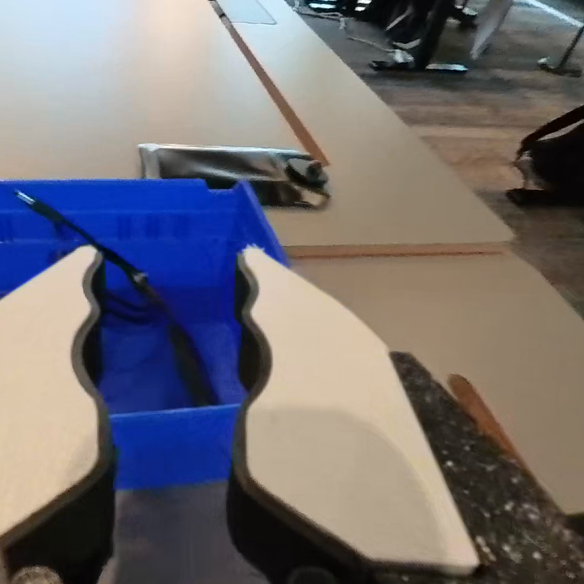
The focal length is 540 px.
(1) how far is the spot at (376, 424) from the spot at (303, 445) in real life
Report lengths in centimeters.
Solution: 1.2 centimeters
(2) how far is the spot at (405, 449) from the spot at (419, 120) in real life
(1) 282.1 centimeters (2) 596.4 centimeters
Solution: 1
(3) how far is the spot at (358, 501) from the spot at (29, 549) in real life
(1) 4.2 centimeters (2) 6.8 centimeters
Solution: 1
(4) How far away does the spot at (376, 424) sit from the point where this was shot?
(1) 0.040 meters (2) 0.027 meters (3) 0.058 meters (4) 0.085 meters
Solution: 4
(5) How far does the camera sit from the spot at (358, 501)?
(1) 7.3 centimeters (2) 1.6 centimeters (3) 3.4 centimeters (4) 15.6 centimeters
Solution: 1
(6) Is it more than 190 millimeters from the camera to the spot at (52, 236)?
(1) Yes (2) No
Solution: 1
